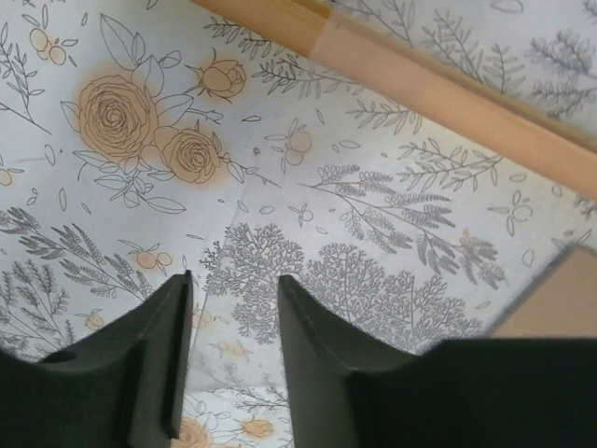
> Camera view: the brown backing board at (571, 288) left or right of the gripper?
Right
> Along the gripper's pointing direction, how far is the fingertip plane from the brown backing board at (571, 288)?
18 mm
